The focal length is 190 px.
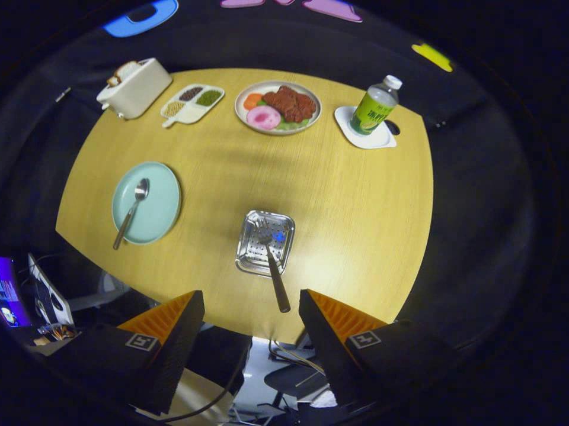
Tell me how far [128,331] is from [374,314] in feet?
1.481

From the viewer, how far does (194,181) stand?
376 millimetres

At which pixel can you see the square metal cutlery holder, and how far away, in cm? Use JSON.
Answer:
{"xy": [251, 249], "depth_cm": 33.9}

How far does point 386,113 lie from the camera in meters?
0.282

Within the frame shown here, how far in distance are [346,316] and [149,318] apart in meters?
0.119

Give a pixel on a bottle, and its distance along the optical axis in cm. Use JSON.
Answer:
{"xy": [374, 107], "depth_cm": 27.5}

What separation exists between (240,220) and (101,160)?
51.2 cm

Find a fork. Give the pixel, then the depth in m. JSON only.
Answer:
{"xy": [272, 264], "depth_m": 0.261}

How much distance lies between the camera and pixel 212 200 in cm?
37.2

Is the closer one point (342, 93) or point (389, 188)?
point (389, 188)

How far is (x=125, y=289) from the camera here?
908mm

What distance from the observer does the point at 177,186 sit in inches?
13.81

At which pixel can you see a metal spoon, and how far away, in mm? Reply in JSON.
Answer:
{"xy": [131, 212], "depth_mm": 347}

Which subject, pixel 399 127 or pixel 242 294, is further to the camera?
pixel 399 127

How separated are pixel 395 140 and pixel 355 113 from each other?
13.4cm

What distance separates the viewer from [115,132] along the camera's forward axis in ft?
1.281

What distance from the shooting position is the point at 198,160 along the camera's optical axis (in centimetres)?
38.4

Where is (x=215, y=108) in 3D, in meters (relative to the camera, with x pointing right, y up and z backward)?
(-0.164, 0.314, -0.410)

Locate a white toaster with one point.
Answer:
[136, 88]

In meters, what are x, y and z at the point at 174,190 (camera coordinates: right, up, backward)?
(-0.230, 0.058, -0.362)

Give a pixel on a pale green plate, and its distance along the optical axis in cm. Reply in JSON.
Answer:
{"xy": [162, 204], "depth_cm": 36.0}

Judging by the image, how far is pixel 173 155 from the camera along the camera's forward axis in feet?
1.260
